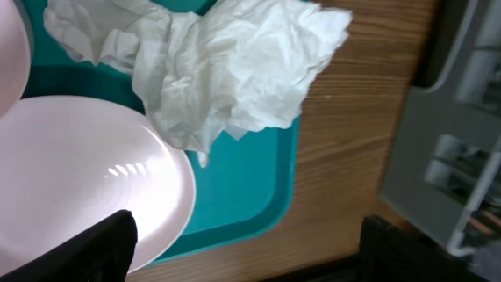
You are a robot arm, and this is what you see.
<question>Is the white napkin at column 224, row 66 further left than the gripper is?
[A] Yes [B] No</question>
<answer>[A] Yes</answer>
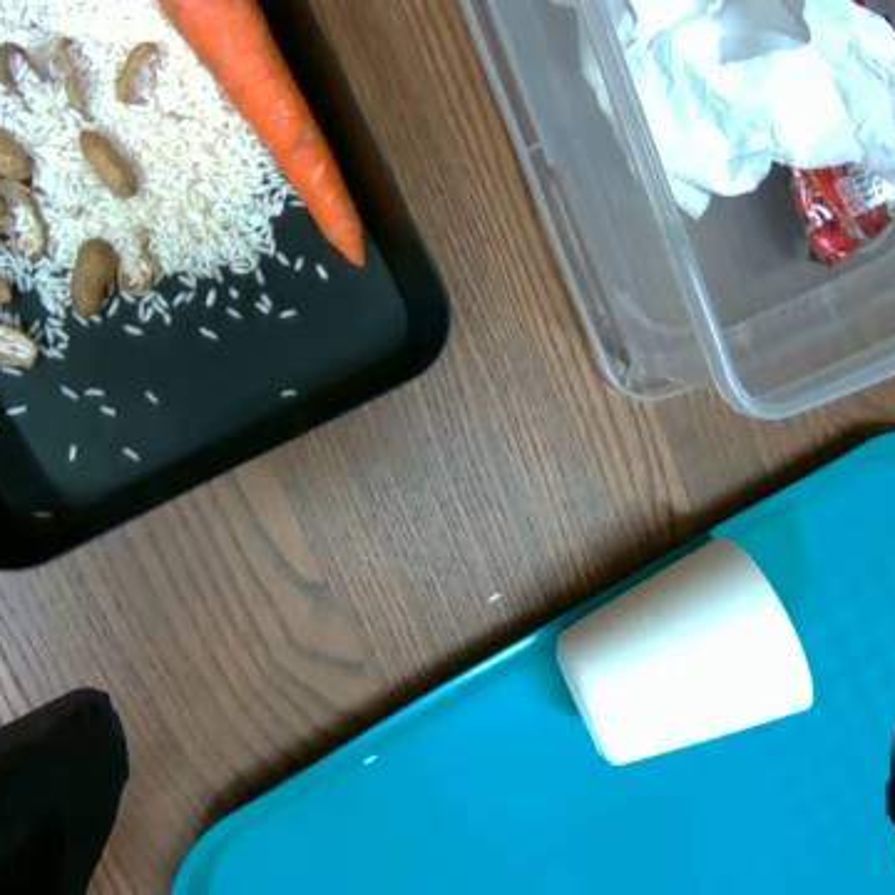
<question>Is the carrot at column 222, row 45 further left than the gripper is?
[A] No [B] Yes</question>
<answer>[B] Yes</answer>
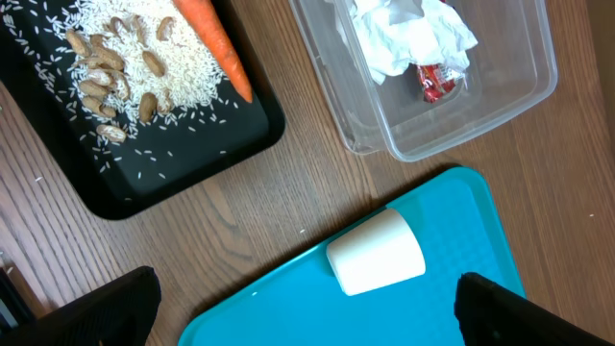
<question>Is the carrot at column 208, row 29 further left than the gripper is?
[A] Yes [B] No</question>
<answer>[A] Yes</answer>
